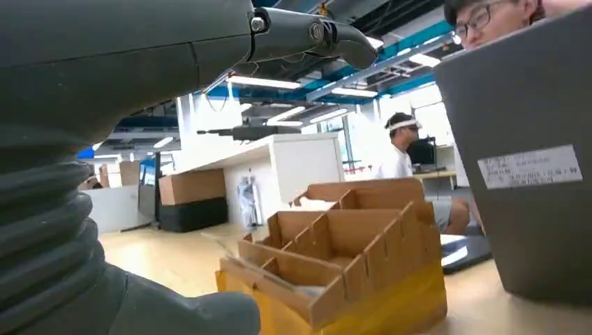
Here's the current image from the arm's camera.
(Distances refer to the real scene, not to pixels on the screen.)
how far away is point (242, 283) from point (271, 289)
6.6 cm
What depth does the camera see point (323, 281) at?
24.4 cm
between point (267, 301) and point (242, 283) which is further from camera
Point (242, 283)
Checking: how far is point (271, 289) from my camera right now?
25.0 cm
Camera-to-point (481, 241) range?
46.8 cm
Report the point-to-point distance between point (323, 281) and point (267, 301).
5.4 cm
